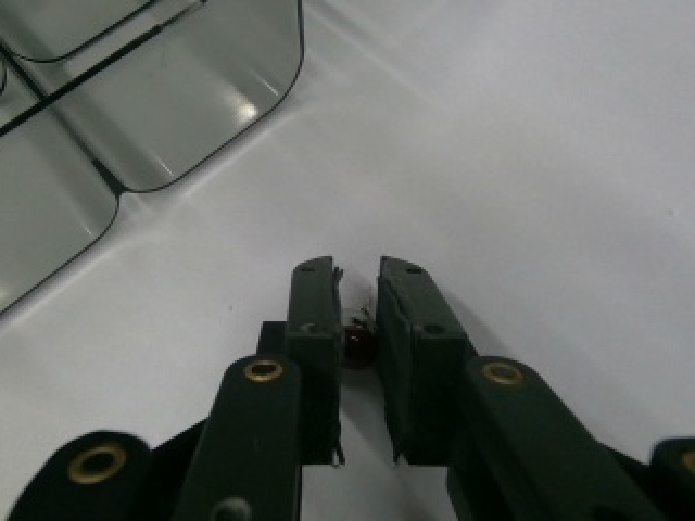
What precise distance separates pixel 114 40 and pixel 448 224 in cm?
11.8

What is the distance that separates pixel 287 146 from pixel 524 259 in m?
0.068

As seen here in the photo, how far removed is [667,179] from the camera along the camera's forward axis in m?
0.129

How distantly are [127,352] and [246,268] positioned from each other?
3.5 cm

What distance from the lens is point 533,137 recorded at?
0.437ft

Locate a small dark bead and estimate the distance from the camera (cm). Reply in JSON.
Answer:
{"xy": [359, 344], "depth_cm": 9.0}

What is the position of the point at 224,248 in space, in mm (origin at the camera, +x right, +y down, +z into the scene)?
(-32, -3, 119)

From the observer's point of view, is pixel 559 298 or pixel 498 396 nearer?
pixel 498 396

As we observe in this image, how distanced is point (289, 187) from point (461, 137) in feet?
0.162

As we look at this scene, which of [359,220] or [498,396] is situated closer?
[498,396]

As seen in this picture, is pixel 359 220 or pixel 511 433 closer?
pixel 511 433

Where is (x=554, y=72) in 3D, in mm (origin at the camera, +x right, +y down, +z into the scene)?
(60, -55, 142)

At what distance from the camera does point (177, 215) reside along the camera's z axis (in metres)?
0.122

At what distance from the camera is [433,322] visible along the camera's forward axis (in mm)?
74

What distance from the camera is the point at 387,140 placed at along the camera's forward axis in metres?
0.132

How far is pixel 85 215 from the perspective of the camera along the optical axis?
12.1 centimetres

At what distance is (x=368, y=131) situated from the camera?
0.133m

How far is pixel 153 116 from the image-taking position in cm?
13.3
